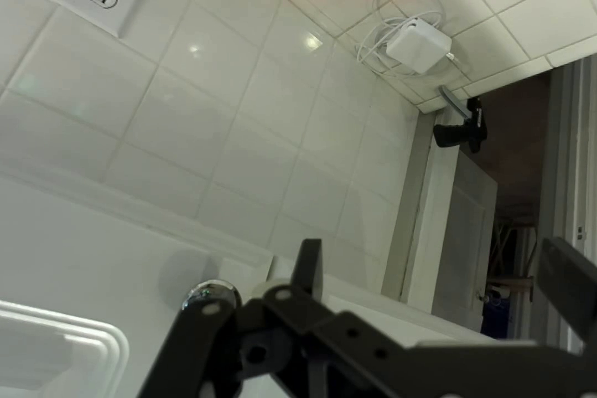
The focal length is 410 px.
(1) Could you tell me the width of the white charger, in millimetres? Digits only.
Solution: 84
